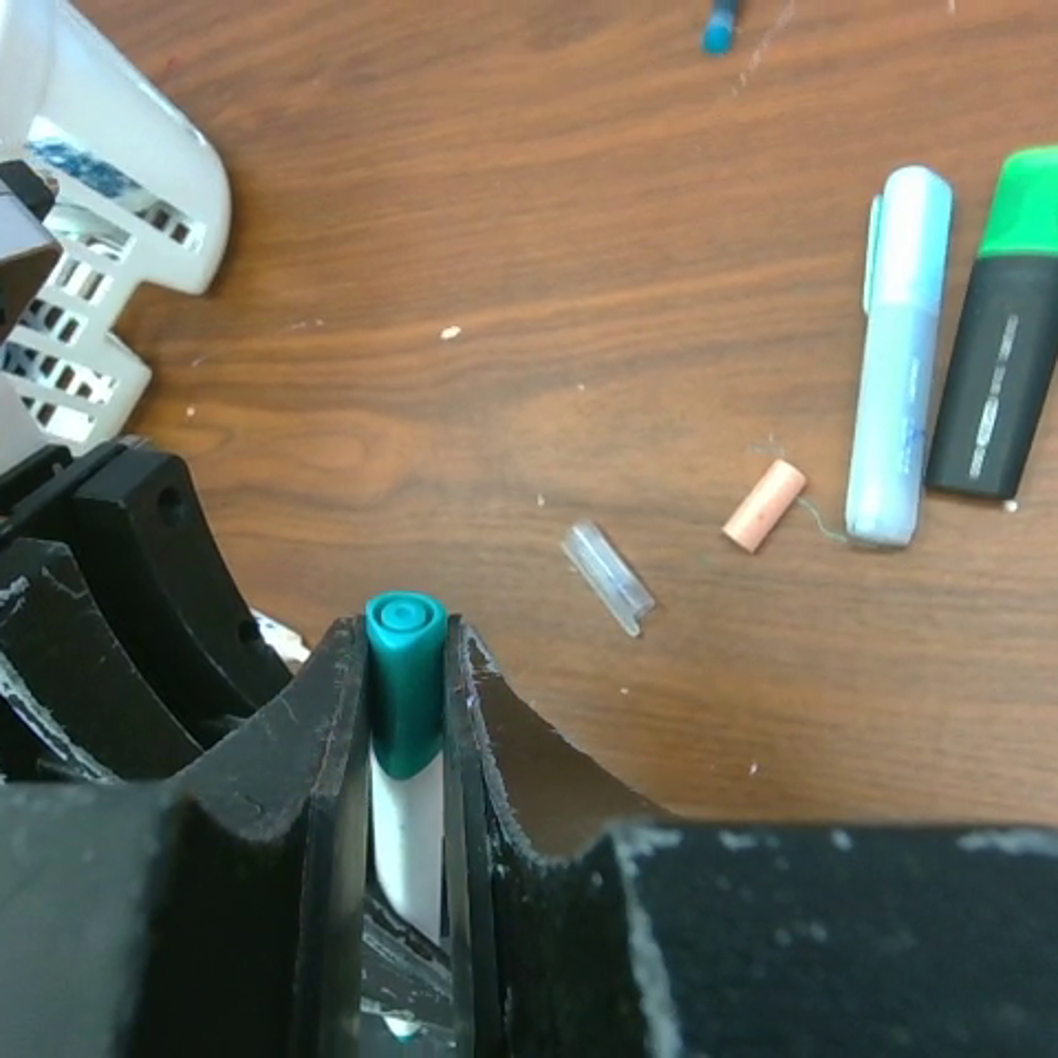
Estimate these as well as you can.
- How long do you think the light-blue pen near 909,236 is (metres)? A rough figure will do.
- 0.12 metres
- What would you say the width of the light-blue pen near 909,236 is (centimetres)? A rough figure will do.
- 2 centimetres
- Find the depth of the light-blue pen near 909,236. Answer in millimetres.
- 267 millimetres
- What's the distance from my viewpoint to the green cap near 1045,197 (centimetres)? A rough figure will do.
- 25 centimetres
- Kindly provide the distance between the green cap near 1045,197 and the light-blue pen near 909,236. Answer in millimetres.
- 36 millimetres
